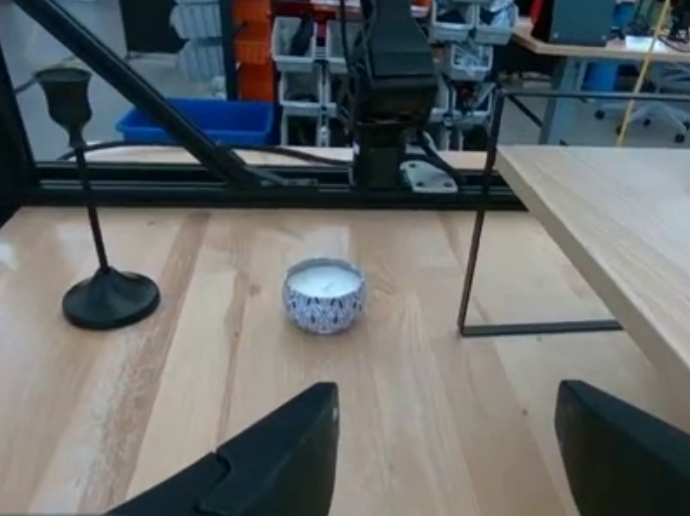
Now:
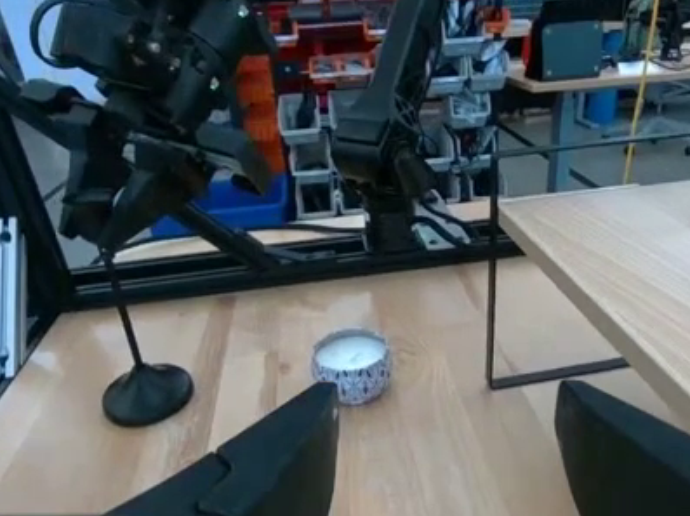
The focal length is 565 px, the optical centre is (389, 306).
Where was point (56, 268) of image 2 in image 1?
[20, 158]
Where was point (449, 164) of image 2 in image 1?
[442, 115]
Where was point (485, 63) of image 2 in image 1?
[493, 14]
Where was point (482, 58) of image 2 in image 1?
[491, 8]
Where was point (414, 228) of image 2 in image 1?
[403, 167]
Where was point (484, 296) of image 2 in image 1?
[465, 243]
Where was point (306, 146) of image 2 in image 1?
[298, 76]
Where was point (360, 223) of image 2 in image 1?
[348, 156]
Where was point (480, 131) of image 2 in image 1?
[478, 85]
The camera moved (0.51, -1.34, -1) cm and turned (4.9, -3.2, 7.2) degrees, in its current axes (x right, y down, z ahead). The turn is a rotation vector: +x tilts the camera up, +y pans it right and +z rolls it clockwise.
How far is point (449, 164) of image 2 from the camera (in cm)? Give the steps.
Match in image 1: (442, 115)
Lens distortion: small
With the camera's turn undone = (442, 115) rotated by (-4.9, 3.2, -7.2) degrees = (451, 160)
Shift in y = 160 - 164 = -4 px, too small to triangulate
Depth ≈ 216.7 cm
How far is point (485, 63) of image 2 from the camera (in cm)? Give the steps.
Match in image 1: (493, 14)
Lens distortion: small
With the camera's turn undone = (493, 14) rotated by (-4.9, 3.2, -7.2) degrees = (488, 58)
Shift in y = 58 - 63 = -5 px, too small to triangulate
Depth ≈ 198.1 cm
